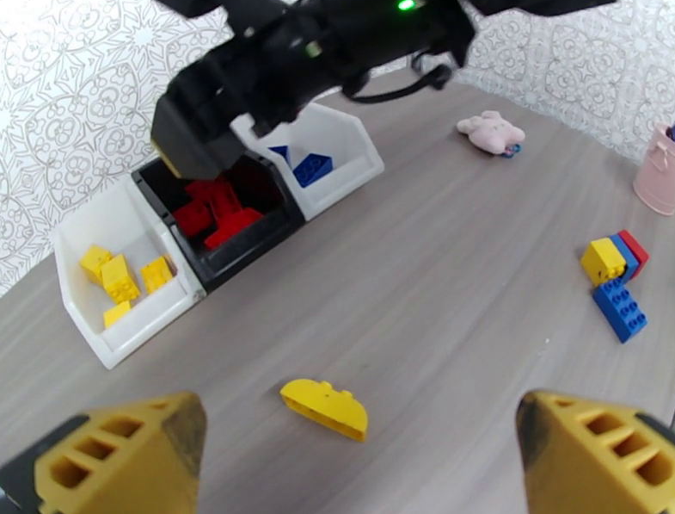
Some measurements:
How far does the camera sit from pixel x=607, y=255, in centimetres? Approximately 28.4 centimetres
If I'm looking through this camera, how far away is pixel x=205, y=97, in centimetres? Approximately 17.3 centimetres
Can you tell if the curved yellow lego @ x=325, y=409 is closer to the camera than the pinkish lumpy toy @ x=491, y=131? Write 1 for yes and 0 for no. 1
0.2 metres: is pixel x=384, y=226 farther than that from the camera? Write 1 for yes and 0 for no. 1
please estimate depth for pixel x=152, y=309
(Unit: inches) Approximately 10.9 inches
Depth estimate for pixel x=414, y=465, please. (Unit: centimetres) Approximately 21.6 centimetres
